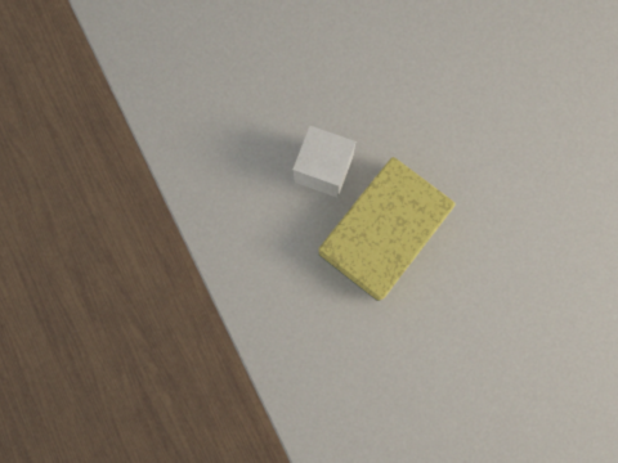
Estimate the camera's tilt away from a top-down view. 10 deg
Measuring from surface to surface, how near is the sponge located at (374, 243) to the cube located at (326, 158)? 18 mm
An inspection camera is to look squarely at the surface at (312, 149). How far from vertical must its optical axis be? 0 deg
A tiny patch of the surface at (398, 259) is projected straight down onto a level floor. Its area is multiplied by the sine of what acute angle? 90 deg
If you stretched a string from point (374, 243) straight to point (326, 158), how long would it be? 88 mm
